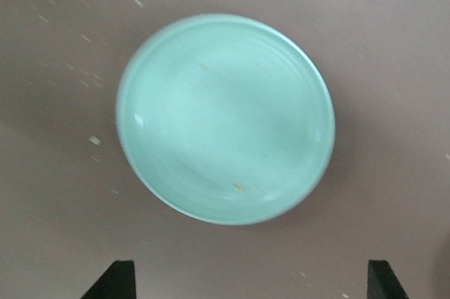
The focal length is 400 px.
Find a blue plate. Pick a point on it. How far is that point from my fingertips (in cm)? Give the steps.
Where the fingertips would meet: at (252, 268), depth ≈ 16.4 cm
Blue plate: at (226, 120), depth ≈ 38.0 cm
Ahead = object depth − fingertip depth = 38.0 − 16.4 = 21.6 cm
Right of the fingertips ≈ -3.9 cm
Down from the fingertips ≈ -6.2 cm
Straight-line distance = √(ahead² + right² + down²) = √(21.6² + (-3.9)² + (-6.2)²) = 22.8 cm
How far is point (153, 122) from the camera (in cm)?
38.3
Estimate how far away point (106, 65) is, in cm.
37.8
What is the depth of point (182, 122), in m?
0.38
